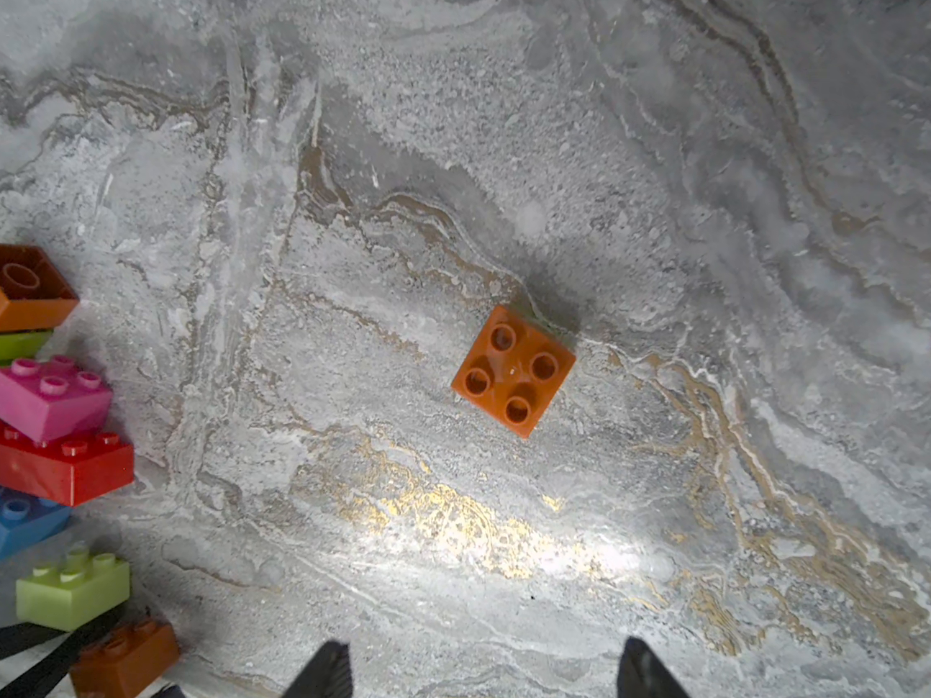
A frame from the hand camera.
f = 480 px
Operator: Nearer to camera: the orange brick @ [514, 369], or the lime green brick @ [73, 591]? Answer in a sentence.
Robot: The orange brick is closest.
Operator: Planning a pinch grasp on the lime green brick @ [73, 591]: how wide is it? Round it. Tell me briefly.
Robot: 3 centimeters or so.
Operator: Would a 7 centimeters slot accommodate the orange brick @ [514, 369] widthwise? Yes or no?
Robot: yes
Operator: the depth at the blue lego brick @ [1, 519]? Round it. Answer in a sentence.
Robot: I'd estimate 23 centimeters.
